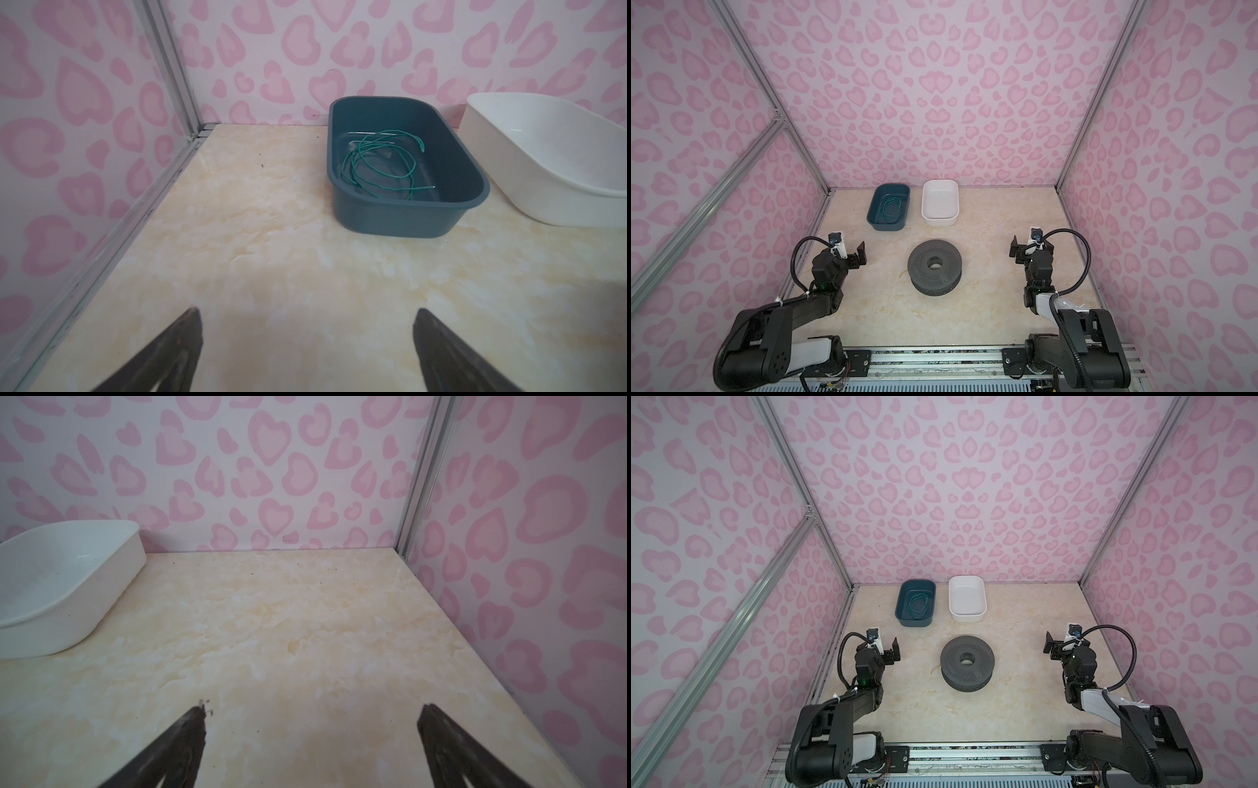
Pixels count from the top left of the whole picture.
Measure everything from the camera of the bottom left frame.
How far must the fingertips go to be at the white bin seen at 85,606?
approx. 32.6 centimetres
